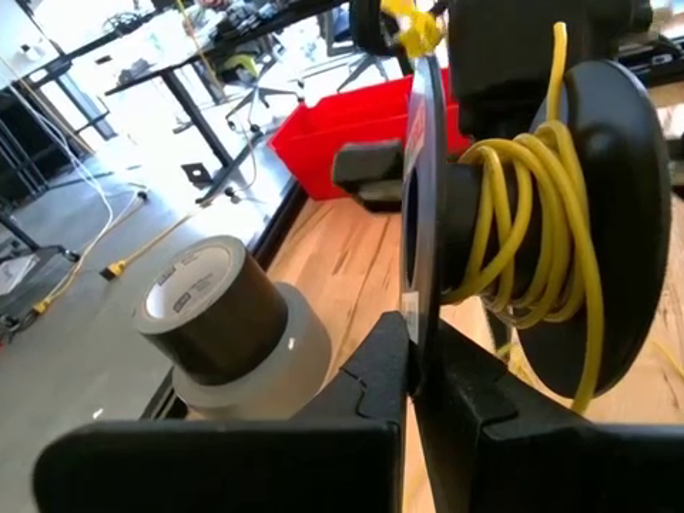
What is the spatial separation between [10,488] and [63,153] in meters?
3.034

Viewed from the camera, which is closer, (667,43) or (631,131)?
(631,131)

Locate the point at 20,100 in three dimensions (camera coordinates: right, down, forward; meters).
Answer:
(-2.441, -1.186, 3.590)

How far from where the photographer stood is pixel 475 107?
18.0 cm

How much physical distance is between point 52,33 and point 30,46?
0.187m

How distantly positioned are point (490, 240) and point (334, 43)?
11.150 ft

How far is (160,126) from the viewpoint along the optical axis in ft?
12.568

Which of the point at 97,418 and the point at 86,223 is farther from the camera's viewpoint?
the point at 86,223

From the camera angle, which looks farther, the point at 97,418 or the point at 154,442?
the point at 97,418

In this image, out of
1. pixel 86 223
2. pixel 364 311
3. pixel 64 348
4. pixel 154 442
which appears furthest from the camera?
pixel 86 223

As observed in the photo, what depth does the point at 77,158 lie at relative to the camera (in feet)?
12.935

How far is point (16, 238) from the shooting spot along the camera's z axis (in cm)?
333.0

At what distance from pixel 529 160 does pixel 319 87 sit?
3529mm

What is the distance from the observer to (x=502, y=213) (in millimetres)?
96

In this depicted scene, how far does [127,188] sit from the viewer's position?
12.257 ft

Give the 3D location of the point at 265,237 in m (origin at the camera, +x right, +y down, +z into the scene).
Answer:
(-0.097, -0.024, 0.597)

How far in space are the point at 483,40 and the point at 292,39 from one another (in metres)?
3.705

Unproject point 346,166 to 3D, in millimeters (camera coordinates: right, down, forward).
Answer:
(3, -44, 224)

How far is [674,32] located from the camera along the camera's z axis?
561 mm

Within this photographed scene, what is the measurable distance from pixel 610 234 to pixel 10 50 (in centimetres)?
452.7

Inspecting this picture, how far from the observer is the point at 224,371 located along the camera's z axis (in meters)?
0.374

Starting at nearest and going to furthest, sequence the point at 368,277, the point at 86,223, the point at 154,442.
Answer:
the point at 154,442, the point at 368,277, the point at 86,223

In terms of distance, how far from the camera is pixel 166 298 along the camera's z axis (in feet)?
1.264
